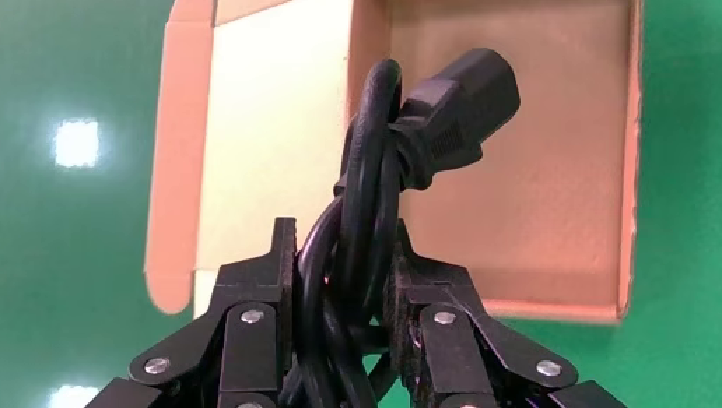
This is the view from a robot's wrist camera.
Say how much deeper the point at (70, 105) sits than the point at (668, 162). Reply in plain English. It's 17.1 cm farther away.
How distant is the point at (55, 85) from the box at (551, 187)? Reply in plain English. Around 45.7 cm, point to point.
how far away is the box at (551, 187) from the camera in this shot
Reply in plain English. 39.6 cm.
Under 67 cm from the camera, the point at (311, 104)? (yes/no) yes
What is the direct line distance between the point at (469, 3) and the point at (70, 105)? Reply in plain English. Roughly 36.8 cm.
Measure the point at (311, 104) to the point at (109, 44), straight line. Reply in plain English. I get 23.3 cm.
